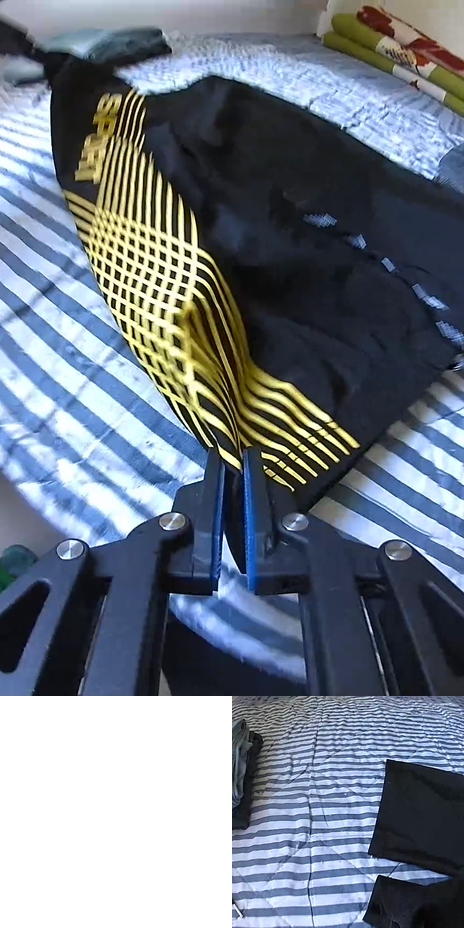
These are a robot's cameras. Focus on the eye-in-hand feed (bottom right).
From where this photo was taken, how far away is the bed at (295, 909)? Measure in inches. Answer in a sentence.
It's 8.3 inches away.
What's the distance from my viewpoint to the spot at (289, 882)? Measure in inches. Answer in a sentence.
I'd estimate 9.1 inches.
Could you work out the distance between the spot at (441, 717) and the bed at (295, 909)? Measure in inches. Answer in a sentence.
It comes to 21.3 inches.
Distance from the spot at (282, 840) to the spot at (289, 882)? Measure in inches. Tell me briefly.
Around 2.2 inches, point to point.
Work out which of the spot at (233, 757) and the spot at (429, 853) is closer to the camera. Tell me briefly.
Looks like the spot at (429, 853).
is the spot at (282, 840) behind the spot at (301, 784) depth-wise
(yes/no)
No
How far apart are the spot at (233, 757) and the spot at (429, 853) in real space, point to point? Measure in inches. Tell me briefly.
roughly 11.8 inches
which is nearer, the spot at (298, 824) or the spot at (441, 717)
Answer in a sentence.
That would be the spot at (298, 824).
